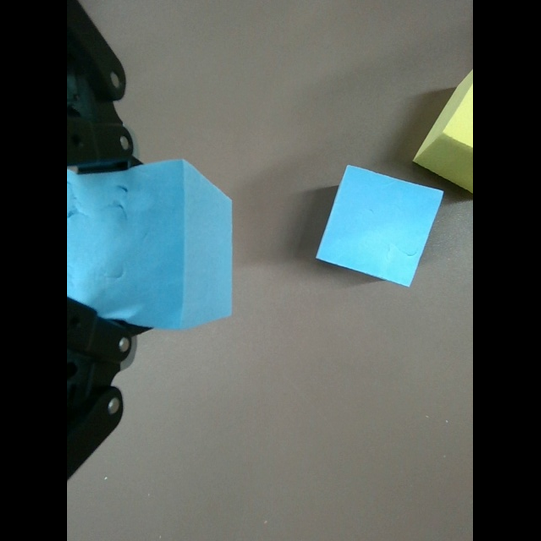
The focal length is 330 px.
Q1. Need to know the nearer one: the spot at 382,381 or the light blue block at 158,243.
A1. the light blue block at 158,243

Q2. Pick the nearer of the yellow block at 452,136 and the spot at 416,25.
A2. the yellow block at 452,136

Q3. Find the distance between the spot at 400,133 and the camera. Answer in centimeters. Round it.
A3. 25 cm

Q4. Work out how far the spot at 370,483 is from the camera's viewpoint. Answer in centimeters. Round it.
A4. 27 cm

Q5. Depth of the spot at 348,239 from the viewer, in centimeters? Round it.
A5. 20 cm

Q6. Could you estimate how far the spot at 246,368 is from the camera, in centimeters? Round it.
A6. 28 cm

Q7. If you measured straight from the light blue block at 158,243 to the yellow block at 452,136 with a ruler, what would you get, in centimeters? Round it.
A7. 18 cm

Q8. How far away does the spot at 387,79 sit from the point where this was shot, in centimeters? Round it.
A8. 25 cm

